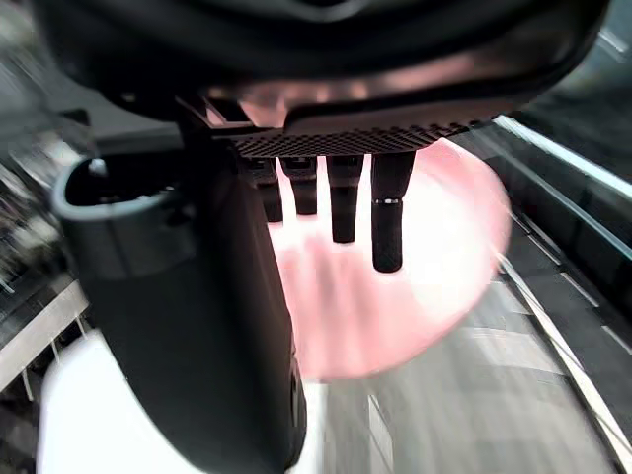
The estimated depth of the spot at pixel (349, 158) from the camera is 111 mm.
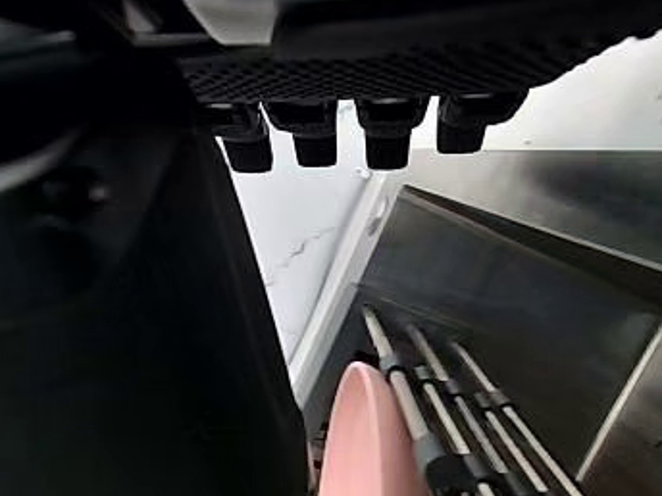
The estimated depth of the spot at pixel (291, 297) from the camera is 523 mm.
